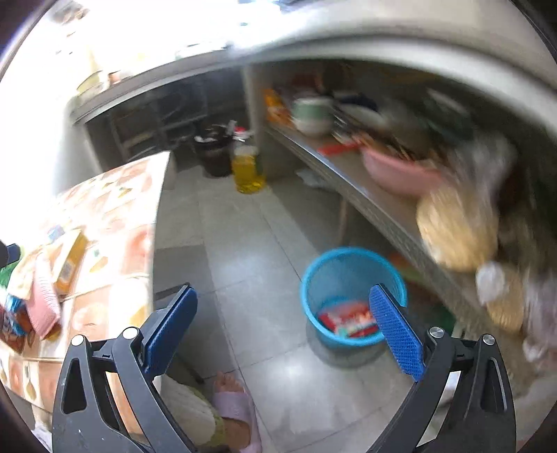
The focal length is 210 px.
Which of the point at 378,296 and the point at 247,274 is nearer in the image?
the point at 378,296

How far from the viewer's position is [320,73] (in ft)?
2.748

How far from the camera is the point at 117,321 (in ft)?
0.488

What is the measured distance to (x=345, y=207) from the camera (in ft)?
1.951

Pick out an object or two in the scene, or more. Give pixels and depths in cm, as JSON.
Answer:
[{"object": "floor", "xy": [243, 244], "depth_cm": 85.7}, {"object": "pink bowl", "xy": [397, 171], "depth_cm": 38.1}, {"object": "blue bin", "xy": [352, 278], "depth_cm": 57.7}]

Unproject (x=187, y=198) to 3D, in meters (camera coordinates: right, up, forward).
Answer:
(-0.550, 0.174, 1.134)

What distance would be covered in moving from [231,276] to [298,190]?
573 mm

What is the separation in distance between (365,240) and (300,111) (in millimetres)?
544

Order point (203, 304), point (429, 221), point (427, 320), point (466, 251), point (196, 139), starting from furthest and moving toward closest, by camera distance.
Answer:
point (196, 139) → point (203, 304) → point (427, 320) → point (429, 221) → point (466, 251)

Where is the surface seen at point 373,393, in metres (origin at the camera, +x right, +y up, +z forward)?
(0.245, -0.446, 0.416)

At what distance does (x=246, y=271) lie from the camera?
2.488 feet

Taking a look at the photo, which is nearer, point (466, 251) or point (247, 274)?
point (466, 251)

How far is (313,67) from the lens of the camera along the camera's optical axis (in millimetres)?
825

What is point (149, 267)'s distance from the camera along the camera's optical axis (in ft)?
0.657

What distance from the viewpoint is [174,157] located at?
54.20 inches

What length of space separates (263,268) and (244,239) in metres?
0.174

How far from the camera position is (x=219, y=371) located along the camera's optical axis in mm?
489

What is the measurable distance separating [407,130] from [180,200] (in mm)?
1147
